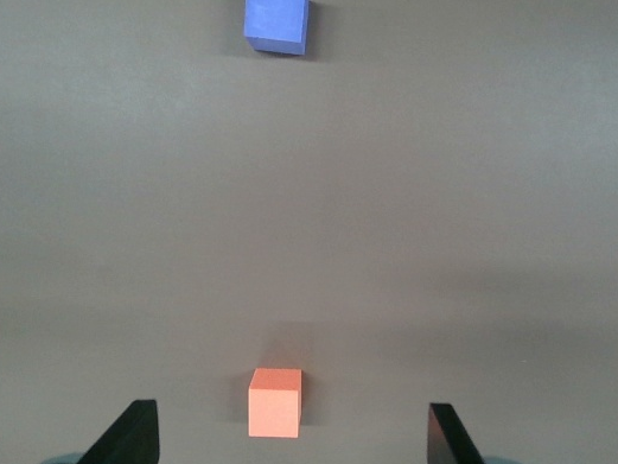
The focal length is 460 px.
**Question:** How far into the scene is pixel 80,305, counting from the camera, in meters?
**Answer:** 0.588 meters

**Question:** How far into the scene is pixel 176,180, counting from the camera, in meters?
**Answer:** 0.560 meters

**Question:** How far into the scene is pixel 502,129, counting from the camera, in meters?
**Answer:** 0.536 meters

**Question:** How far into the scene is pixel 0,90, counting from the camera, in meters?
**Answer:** 0.552 meters

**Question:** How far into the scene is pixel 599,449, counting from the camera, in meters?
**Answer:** 0.592 meters

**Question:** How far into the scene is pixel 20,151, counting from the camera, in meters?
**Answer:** 0.561 meters

